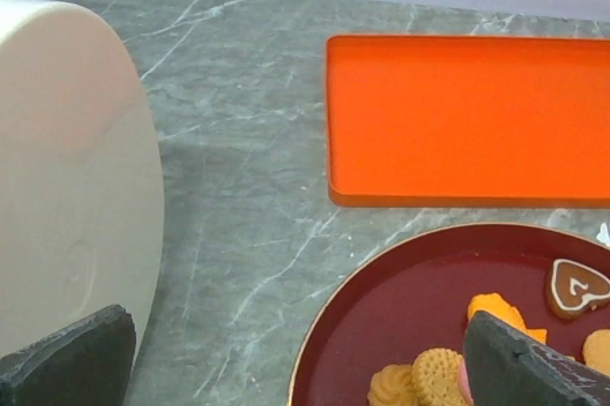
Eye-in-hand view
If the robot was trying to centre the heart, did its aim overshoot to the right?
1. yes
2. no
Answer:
2
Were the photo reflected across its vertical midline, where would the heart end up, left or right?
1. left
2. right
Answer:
1
